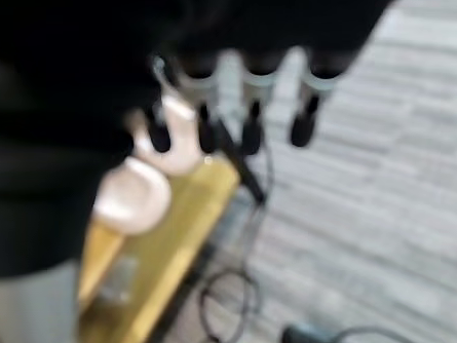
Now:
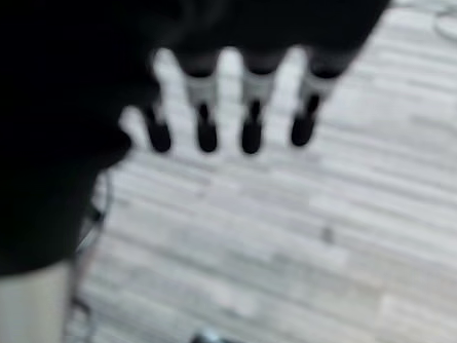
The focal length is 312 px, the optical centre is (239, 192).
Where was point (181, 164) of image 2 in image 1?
[345, 147]
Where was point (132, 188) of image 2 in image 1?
[292, 171]
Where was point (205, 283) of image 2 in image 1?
[376, 274]
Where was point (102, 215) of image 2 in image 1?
[264, 196]
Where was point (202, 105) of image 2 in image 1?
on the gripper
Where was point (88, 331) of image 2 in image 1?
[257, 303]
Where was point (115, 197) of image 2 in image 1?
[276, 180]
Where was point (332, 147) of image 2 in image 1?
out of view
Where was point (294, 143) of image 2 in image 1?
on the gripper
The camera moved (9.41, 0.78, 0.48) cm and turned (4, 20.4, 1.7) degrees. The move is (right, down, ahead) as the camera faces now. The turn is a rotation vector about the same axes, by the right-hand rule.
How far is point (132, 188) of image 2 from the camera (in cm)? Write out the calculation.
In image 1: (292, 171)
Lens distortion: small
With the camera's turn undone = (292, 171) rotated by (-4, -20.4, -1.7) degrees = (179, 193)
Parallax in x = 179 - 132 = 47 px
Pixels from centre = 179 - 239 = -60 px
Depth = (focal length * move right - pixels from centre * move ahead) / parallax = (312 * 9.41 - (-60) * 0.48) / 47 = (2935.92 - (-28.8)) / 47 = 2964.72 / 47 = 63.1 cm
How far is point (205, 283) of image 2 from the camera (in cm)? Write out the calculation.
In image 1: (376, 274)
Lens distortion: small
With the camera's turn undone = (376, 274) rotated by (-4, -20.4, -1.7) degrees = (261, 288)
Parallax in x = 261 - 205 = 56 px
Pixels from centre = 261 - 239 = 22 px
Depth = (focal length * move right - pixels from centre * move ahead) / parallax = (312 * 9.41 - 22 * 0.48) / 56 = (2935.92 - 10.56) / 56 = 2925.36 / 56 = 52.2 cm
